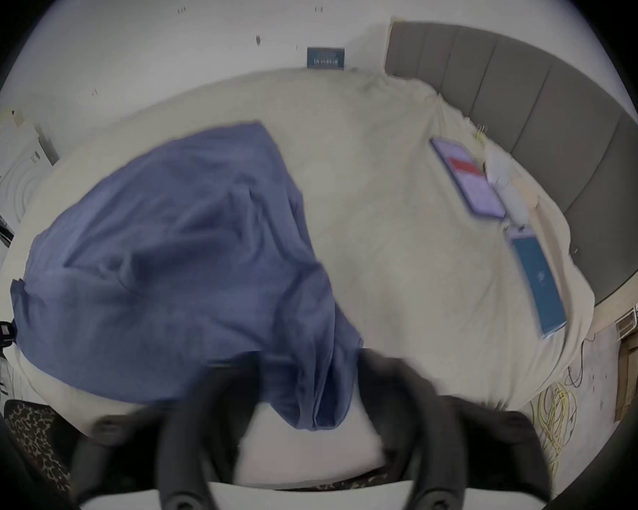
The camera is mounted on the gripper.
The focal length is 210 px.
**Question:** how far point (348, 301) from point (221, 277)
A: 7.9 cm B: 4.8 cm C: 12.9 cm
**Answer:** C

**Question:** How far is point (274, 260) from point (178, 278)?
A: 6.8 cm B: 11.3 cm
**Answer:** B

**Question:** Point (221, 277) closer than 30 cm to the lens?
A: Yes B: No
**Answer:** A

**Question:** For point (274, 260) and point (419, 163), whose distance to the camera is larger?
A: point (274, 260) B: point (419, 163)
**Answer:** B

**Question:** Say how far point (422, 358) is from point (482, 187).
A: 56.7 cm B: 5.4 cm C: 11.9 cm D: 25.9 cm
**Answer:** D

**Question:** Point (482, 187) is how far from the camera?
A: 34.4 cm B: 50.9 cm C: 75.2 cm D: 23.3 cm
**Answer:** D

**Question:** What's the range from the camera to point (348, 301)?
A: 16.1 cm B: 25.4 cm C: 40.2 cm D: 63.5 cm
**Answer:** A

